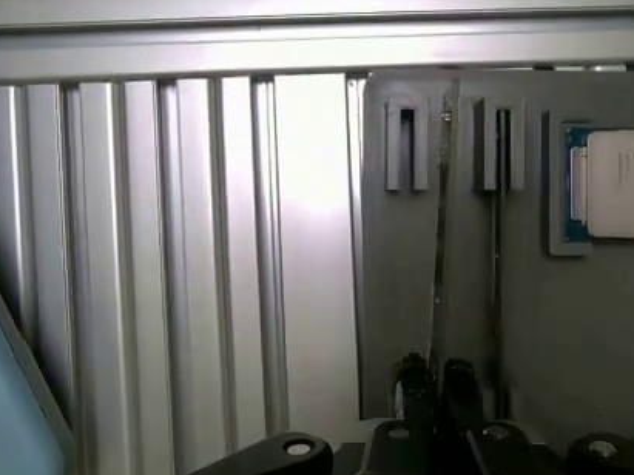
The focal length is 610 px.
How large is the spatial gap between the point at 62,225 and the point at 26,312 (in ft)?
0.12

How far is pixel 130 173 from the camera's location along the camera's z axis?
25.8 centimetres

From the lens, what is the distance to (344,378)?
0.26 meters

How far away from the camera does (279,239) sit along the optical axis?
25.6 centimetres

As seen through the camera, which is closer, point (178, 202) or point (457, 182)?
point (457, 182)

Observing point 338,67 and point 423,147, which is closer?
point 423,147

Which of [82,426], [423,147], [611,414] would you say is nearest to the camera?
[423,147]

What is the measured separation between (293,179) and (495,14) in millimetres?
109

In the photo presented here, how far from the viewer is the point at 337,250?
0.25 metres

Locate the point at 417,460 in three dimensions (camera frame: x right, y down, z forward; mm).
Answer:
(16, 36, 99)

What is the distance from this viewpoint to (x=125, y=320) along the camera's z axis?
26.2 centimetres

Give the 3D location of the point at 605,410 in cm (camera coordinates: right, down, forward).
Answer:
(11.9, 7.2, 24.2)

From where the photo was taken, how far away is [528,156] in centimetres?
23.5

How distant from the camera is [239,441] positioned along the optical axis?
0.856 ft

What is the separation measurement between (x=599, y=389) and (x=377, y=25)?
6.94 inches

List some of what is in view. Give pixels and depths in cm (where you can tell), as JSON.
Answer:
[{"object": "grey parts holder", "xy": [617, 320], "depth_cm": 23.8}, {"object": "ram", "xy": [438, 244]}, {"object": "square silver processor chip", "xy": [630, 185], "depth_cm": 22.1}]

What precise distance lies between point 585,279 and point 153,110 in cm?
19.0

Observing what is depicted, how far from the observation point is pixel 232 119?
9.99 inches
